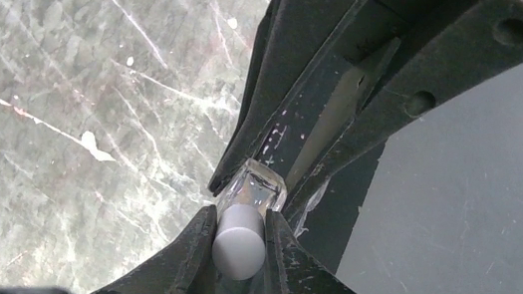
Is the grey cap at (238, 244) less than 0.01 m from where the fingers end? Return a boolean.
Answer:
false
